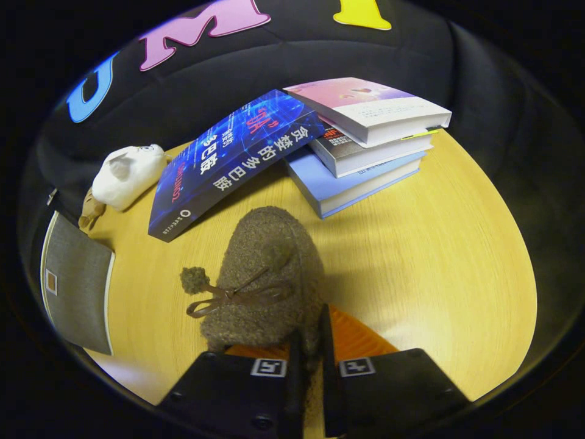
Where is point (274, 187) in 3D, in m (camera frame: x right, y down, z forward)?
(-0.026, -0.051, 0.276)

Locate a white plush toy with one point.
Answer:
(128,174)

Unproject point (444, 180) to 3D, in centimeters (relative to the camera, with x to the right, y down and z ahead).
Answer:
(21.4, -6.7, 22.0)

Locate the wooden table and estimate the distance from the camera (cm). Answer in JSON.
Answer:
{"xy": [436, 256], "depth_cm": 16.5}

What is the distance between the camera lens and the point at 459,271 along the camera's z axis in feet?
0.483

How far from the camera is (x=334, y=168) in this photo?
20.1 centimetres

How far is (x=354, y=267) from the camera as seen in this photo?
7.18 inches

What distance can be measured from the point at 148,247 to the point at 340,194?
30.5 centimetres

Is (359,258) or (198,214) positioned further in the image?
(198,214)

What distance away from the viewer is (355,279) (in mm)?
175

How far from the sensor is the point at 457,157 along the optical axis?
0.242 metres

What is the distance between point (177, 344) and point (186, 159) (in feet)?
0.993

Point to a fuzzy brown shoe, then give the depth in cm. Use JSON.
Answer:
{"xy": [265, 280], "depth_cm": 12.6}

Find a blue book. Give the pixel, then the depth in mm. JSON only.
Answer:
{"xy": [229, 161], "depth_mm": 205}

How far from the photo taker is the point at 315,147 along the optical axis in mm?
229

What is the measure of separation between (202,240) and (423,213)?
282 mm

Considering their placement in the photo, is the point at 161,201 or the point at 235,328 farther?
the point at 161,201

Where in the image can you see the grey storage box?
(78, 281)

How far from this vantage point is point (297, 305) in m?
0.115

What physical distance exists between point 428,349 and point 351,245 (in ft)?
0.490

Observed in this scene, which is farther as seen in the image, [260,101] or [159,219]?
[260,101]

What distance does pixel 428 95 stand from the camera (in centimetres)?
40.7
